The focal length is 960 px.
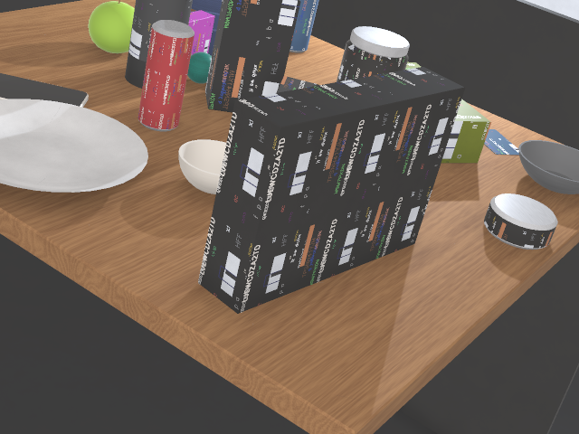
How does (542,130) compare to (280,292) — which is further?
(542,130)

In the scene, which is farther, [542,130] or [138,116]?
[542,130]

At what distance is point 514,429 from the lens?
1921 mm

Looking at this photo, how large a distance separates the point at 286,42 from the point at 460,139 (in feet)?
0.902

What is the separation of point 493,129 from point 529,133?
6.7cm

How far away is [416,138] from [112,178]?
33.9 centimetres

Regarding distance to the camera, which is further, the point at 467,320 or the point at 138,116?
the point at 138,116

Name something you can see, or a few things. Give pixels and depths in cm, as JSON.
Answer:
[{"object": "bowl", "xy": [552, 163], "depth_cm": 140.7}, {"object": "box", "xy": [324, 182], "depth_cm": 91.9}]

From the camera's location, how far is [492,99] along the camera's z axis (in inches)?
68.74

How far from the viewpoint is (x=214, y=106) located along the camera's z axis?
1335 mm

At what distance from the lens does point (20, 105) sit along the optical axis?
3.839 feet

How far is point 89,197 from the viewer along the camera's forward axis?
1054 millimetres

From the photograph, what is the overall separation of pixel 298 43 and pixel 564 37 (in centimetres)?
45.2

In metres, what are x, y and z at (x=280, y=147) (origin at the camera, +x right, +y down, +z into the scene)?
(-0.008, -0.060, 0.843)

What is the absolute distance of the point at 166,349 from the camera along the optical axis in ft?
6.829

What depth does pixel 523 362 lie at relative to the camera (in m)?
1.866

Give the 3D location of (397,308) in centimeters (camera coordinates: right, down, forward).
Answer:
(11.1, 9.4, 99.3)

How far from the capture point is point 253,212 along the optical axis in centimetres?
87.5
